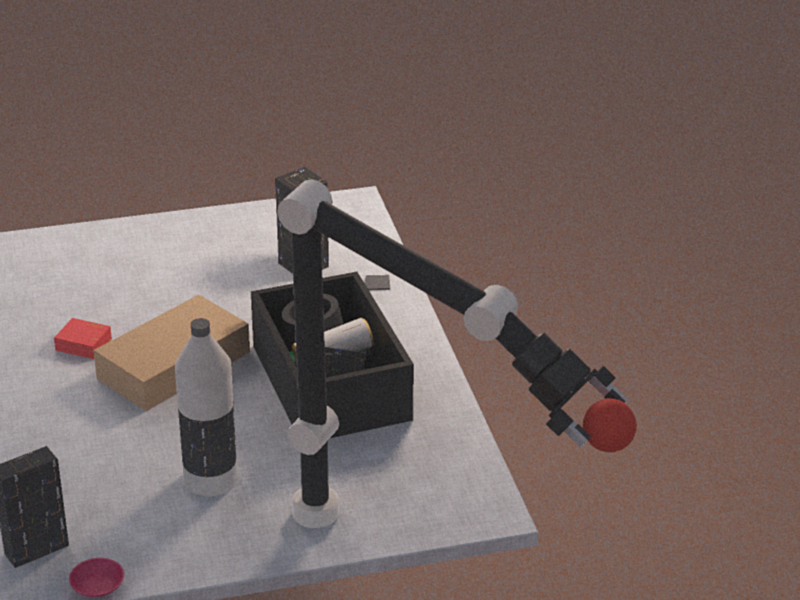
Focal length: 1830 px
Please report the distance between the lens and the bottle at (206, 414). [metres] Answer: around 2.87 m
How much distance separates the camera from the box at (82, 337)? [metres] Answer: around 3.28 m
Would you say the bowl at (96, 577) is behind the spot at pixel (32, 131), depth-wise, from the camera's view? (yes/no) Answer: no
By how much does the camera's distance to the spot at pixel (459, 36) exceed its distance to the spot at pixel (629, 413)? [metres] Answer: around 3.63 m
